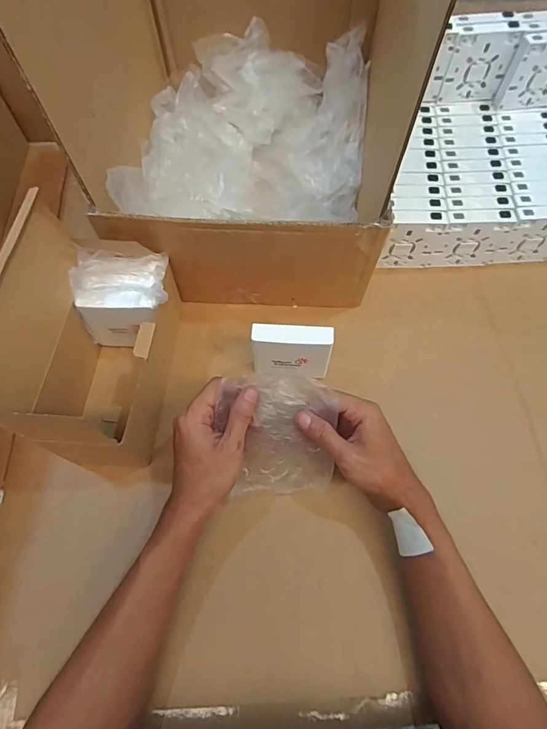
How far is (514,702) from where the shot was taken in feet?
1.060

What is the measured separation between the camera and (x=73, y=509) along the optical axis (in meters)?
0.458

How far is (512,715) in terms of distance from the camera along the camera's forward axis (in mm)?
318

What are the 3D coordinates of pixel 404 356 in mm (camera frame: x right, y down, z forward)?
(169, -11, 538)

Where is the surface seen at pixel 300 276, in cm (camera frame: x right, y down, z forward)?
(3.1, -10.4, 49.3)

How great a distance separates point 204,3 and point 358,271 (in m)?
0.380

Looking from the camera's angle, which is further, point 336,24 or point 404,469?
point 336,24

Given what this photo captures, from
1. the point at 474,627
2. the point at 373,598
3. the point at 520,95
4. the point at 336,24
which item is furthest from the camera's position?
the point at 520,95

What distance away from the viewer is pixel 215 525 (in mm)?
437

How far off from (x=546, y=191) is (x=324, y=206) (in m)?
0.284

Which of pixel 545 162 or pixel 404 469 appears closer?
pixel 404 469

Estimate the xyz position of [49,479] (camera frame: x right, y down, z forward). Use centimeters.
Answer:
(-24.9, 12.8, 46.5)

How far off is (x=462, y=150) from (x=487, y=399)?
0.335 meters

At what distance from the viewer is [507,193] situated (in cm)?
53.4

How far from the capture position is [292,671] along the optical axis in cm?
38.9

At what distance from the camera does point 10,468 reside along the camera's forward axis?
46.0 centimetres

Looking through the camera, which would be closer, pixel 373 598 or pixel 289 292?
pixel 373 598

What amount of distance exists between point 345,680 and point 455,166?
23.55 inches

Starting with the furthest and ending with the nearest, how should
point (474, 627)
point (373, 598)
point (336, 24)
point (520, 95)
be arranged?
point (520, 95)
point (336, 24)
point (373, 598)
point (474, 627)

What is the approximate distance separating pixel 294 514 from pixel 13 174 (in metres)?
0.622

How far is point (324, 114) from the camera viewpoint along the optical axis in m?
0.558

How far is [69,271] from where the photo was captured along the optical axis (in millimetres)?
434

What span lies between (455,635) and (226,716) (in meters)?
0.217
